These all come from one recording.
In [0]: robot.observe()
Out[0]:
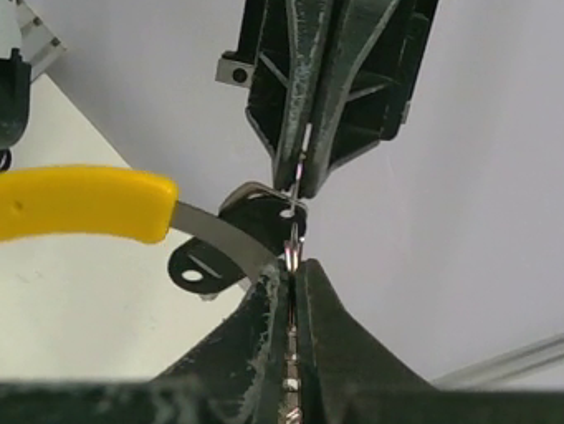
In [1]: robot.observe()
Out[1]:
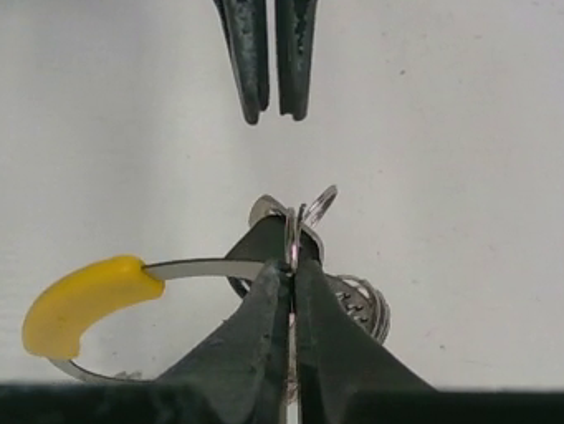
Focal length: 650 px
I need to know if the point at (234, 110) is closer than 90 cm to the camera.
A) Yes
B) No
A
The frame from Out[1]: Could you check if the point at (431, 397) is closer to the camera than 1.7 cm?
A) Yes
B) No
B
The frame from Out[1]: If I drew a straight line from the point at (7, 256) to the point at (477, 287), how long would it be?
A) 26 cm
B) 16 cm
A
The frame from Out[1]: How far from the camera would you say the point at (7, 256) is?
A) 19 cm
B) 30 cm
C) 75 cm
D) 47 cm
B
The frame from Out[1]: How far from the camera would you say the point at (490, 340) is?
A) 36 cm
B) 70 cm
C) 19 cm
A
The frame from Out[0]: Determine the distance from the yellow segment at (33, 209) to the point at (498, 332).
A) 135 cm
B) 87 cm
B
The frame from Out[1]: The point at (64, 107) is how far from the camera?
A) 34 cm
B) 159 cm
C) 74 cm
A
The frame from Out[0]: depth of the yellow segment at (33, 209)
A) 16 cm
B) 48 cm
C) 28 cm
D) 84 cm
A
